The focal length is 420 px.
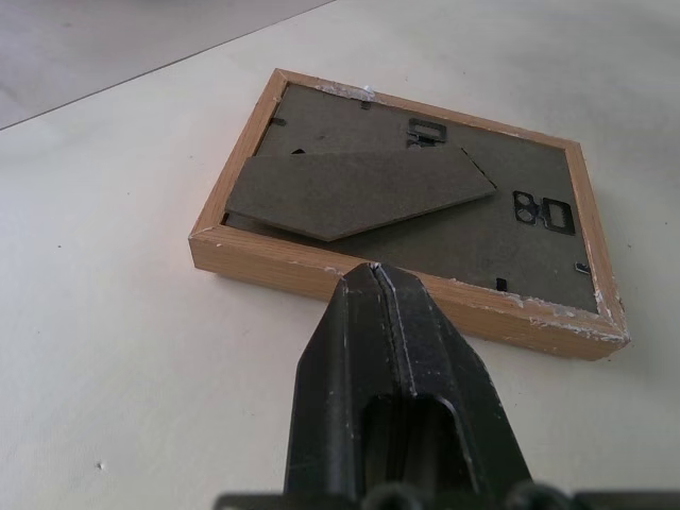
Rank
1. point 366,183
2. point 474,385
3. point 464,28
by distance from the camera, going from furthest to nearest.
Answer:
point 464,28 → point 366,183 → point 474,385

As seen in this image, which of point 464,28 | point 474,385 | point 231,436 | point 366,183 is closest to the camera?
point 474,385

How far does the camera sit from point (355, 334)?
6.6 centimetres

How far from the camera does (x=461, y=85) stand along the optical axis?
0.281 meters

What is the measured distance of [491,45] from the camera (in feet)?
1.051

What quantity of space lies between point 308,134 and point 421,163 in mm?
55

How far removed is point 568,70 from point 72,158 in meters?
0.337

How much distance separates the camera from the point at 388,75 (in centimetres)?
27.4

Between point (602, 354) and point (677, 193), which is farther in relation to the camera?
point (677, 193)

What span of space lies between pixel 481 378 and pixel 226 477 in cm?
10.2

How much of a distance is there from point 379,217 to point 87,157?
145mm

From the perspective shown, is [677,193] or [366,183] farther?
[677,193]

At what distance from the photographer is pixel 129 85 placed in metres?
0.234

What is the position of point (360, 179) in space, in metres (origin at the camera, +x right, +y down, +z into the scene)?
(0.008, -0.032, 0.173)

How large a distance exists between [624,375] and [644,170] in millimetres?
148

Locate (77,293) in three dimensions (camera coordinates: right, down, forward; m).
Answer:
(-0.102, 0.015, 0.160)

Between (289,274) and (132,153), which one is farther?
(132,153)

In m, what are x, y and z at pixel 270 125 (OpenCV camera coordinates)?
(-0.033, -0.062, 0.199)

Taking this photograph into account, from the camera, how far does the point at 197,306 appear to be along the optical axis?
0.537ft

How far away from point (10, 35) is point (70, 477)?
26.0 cm

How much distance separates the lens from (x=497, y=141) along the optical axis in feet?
0.717

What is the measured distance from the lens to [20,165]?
192 millimetres

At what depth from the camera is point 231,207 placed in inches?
5.85
